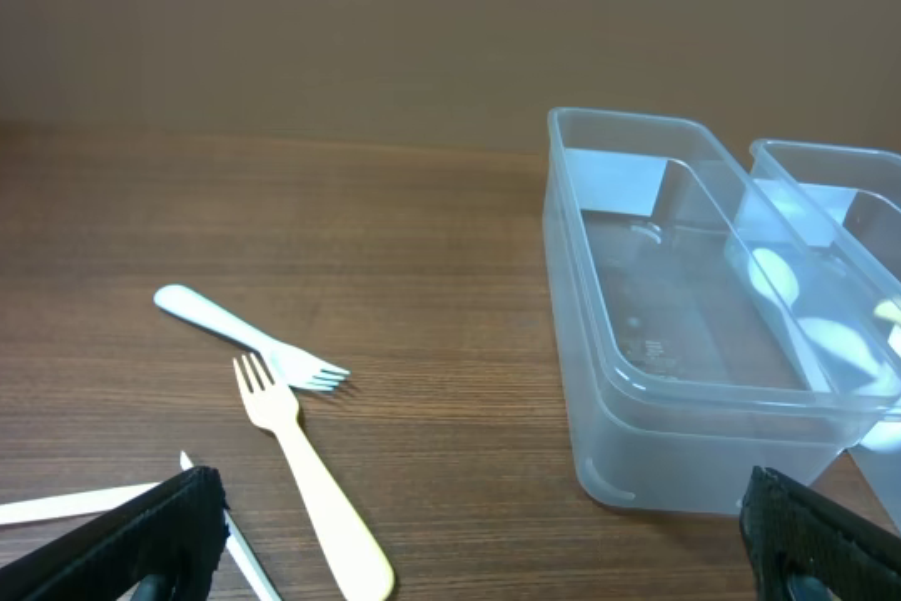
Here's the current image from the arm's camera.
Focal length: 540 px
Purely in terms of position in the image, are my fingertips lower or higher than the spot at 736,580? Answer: higher
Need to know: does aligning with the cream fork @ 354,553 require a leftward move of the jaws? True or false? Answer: true
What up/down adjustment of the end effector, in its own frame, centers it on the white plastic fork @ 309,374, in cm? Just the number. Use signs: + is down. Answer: 10.7
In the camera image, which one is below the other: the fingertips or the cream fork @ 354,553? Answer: the cream fork @ 354,553
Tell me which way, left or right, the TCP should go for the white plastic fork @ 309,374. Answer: left
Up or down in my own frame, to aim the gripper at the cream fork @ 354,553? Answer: down
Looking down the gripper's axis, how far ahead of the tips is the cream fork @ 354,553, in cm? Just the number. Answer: 9.5
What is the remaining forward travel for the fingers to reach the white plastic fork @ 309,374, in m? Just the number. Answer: 0.197
